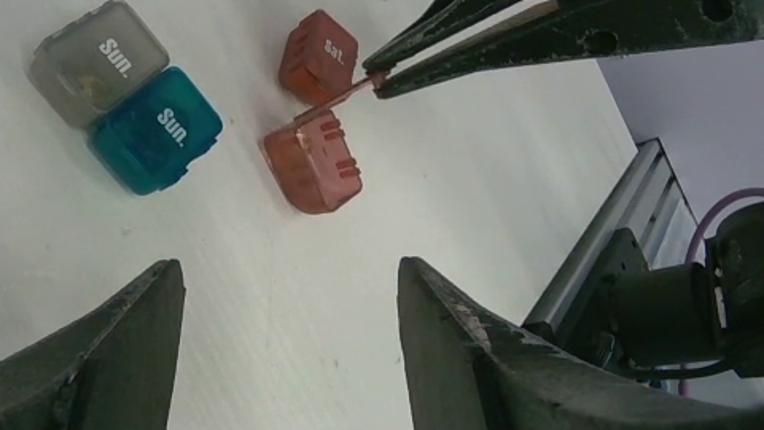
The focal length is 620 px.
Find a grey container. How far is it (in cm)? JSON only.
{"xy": [88, 66], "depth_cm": 19.0}
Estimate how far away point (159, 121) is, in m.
0.201
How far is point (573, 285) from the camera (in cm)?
41.0
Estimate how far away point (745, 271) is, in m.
0.344
